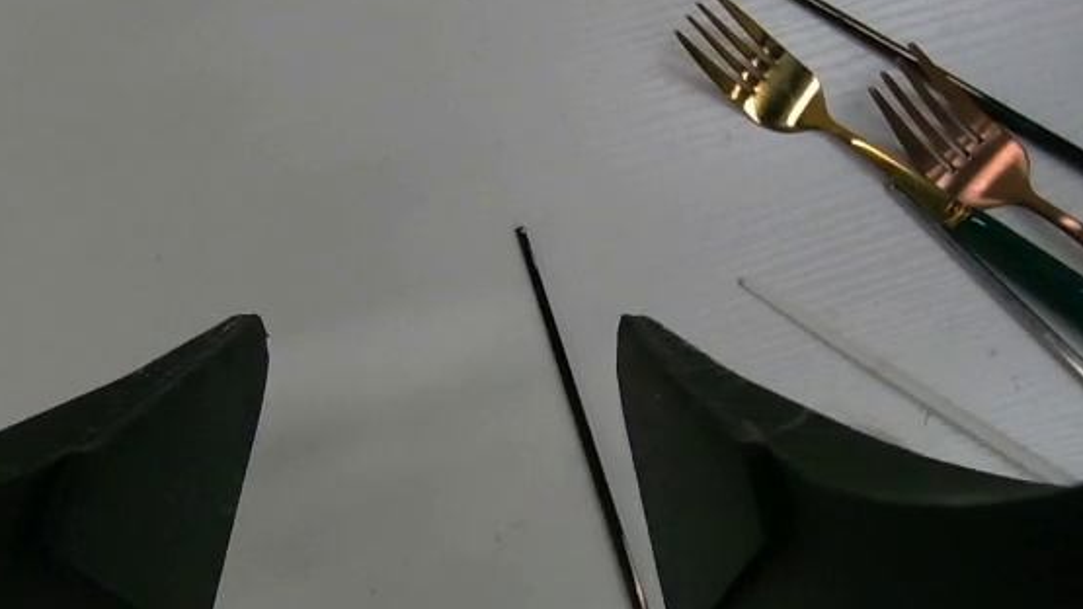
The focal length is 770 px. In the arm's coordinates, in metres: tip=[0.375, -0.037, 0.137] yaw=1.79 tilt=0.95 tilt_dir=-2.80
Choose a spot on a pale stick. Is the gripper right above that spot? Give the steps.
Pale stick: pixel (900, 379)
Where the gripper would land: (510, 310)
Offset right in the image ≈ 0.129 m
Offset up in the image ≈ -0.023 m
Image right, in the arm's axes = (cos(yaw), sin(yaw)) = (cos(1.79), sin(1.79)) = (-0.217, 0.976)
Image up, in the arm's axes = (-sin(yaw), cos(yaw)) = (-0.976, -0.217)
Move = offset right · image right + offset up · image up = 0.129 · (-0.217, 0.976) + (-0.023) · (-0.976, -0.217) = (-0.006, 0.131) m
New position = tip + move = (0.375, -0.037) + (-0.006, 0.131) = (0.369, 0.094) m
Length of the move = √((-0.006)² + 0.131²) = 0.131 m
Lined up (within 0.02 m)? 0.131 ≥ 0.02, so no
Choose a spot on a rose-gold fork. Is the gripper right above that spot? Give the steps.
Rose-gold fork: pixel (968, 151)
Where the gripper would land: (510, 310)
Offset right in the image ≈ 0.147 m
Offset up in the image ≈ 0.050 m
Image right, in the arm's axes = (cos(yaw), sin(yaw)) = (cos(1.79), sin(1.79)) = (-0.217, 0.976)
Image up, in the arm's axes = (-sin(yaw), cos(yaw)) = (-0.976, -0.217)
Move = offset right · image right + offset up · image up = 0.147 · (-0.217, 0.976) + 0.050 · (-0.976, -0.217) = (-0.081, 0.133) m
New position = tip + move = (0.375, -0.037) + (-0.081, 0.133) = (0.294, 0.096) m
Length of the move = √((-0.081)² + 0.133²) = 0.156 m
Lined up (within 0.02 m)? 0.156 ≥ 0.02, so no
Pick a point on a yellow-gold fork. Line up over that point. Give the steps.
Yellow-gold fork: pixel (773, 82)
Where the gripper would land: (510, 310)
Offset right in the image ≈ 0.089 m
Offset up in the image ≈ 0.074 m
Image right, in the arm's axes = (cos(yaw), sin(yaw)) = (cos(1.79), sin(1.79)) = (-0.217, 0.976)
Image up, in the arm's axes = (-sin(yaw), cos(yaw)) = (-0.976, -0.217)
Move = offset right · image right + offset up · image up = 0.089 · (-0.217, 0.976) + 0.074 · (-0.976, -0.217) = (-0.092, 0.071) m
New position = tip + move = (0.375, -0.037) + (-0.092, 0.071) = (0.283, 0.034) m
Length of the move = √((-0.092)² + 0.071²) = 0.116 m
Already lined up (within 0.02 m)? 0.116 ≥ 0.02, so no
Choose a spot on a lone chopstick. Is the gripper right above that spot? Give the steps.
Lone chopstick: pixel (588, 453)
Where the gripper would land: (510, 310)
Offset right in the image ≈ 0.027 m
Offset up in the image ≈ -0.050 m
Image right, in the arm's axes = (cos(yaw), sin(yaw)) = (cos(1.79), sin(1.79)) = (-0.217, 0.976)
Image up, in the arm's axes = (-sin(yaw), cos(yaw)) = (-0.976, -0.217)
Move = offset right · image right + offset up · image up = 0.027 · (-0.217, 0.976) + (-0.050) · (-0.976, -0.217) = (0.043, 0.037) m
New position = tip + move = (0.375, -0.037) + (0.043, 0.037) = (0.418, 0.000) m
Length of the move = √(0.043² + 0.037²) = 0.057 m
Lined up (within 0.02 m)? 0.057 ≥ 0.02, so no
